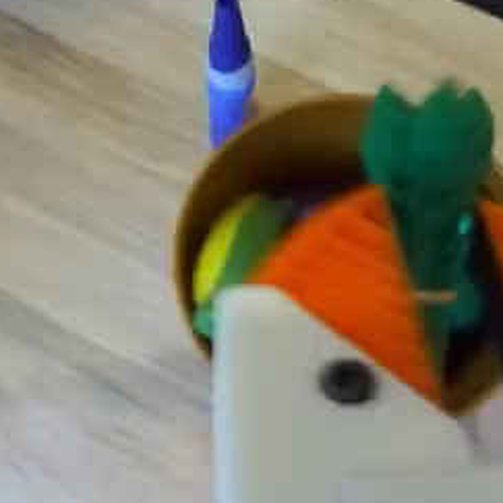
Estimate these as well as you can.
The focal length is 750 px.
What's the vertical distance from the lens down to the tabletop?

36.6 cm

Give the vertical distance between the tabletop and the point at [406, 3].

0.0 cm

